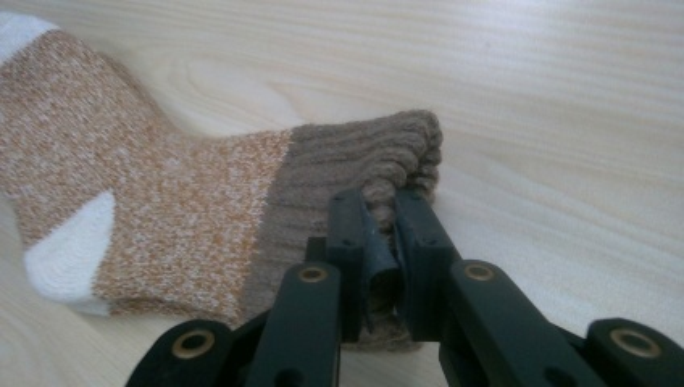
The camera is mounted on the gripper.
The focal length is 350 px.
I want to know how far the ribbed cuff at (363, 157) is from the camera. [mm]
135 mm or so.
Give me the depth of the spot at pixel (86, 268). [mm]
Its depth is about 167 mm.
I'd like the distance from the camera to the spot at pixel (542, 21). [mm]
191 mm, roughly.
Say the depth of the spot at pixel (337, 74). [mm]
It's roughly 206 mm from the lens.
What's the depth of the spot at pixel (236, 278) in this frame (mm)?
About 145 mm from the camera.
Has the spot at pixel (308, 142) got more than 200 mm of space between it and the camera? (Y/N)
N
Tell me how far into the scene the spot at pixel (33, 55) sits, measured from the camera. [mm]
229 mm.
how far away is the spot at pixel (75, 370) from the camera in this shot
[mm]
About 168 mm.
